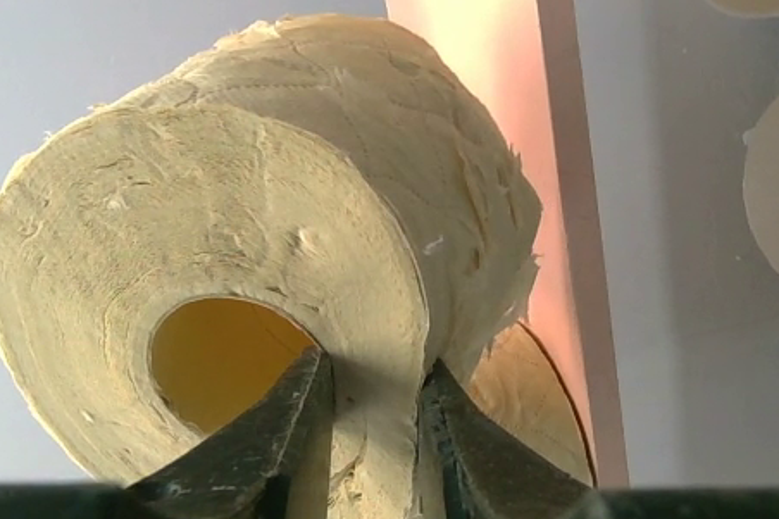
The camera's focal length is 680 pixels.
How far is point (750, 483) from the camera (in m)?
0.677
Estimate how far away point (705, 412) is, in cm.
65.2
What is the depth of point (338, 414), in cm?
13.8
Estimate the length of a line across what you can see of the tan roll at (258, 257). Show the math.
True size ≈ 9.4 cm
Opposite edges: (46, 143), (469, 371)
Size in pixels = √((469 − 46)² + (371 − 143)²) = 481 px
